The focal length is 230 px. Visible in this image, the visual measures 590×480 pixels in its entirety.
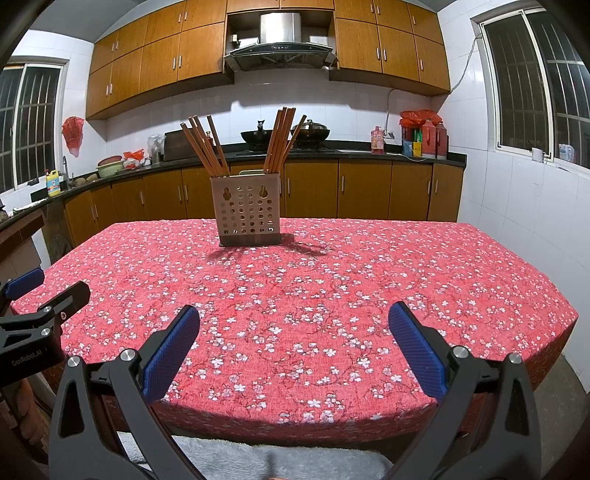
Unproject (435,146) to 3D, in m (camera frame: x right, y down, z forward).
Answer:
(1.262, -0.836, 1.638)

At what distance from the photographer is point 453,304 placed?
0.26 m

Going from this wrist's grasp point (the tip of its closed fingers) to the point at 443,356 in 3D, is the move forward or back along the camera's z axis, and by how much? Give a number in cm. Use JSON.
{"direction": "back", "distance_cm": 6.7}

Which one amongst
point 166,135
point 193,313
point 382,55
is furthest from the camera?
point 166,135

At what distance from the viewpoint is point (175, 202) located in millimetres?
1576

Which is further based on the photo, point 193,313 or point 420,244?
point 420,244

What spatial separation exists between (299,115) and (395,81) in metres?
0.98

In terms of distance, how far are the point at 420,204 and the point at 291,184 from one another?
1.06 metres

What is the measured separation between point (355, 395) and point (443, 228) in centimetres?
57.3

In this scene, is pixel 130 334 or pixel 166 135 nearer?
pixel 130 334

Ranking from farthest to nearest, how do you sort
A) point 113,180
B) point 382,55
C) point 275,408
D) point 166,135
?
1. point 166,135
2. point 113,180
3. point 382,55
4. point 275,408

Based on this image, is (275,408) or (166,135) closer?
(275,408)

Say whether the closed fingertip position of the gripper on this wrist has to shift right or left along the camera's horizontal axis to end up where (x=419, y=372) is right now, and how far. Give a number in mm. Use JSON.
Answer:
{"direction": "right", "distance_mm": 49}

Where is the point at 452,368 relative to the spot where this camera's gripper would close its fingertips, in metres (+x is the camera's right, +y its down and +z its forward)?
(0.055, 0.009, -0.073)

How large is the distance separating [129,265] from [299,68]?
2146 mm

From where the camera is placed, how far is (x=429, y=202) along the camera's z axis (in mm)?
1647

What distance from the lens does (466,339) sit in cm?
20.4

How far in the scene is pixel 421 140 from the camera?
172.5 centimetres

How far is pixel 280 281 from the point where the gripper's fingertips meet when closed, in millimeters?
215

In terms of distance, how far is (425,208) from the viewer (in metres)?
1.67

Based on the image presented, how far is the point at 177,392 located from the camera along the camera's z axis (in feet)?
0.53

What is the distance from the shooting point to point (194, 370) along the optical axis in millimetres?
188

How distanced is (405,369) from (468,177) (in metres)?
2.02

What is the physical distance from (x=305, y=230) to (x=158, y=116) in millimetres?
2268

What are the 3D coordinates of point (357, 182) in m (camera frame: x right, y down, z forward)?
(0.459, -0.419, 1.580)

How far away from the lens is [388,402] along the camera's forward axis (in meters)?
0.15

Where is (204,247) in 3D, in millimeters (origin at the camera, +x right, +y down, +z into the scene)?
(-191, 17, 454)
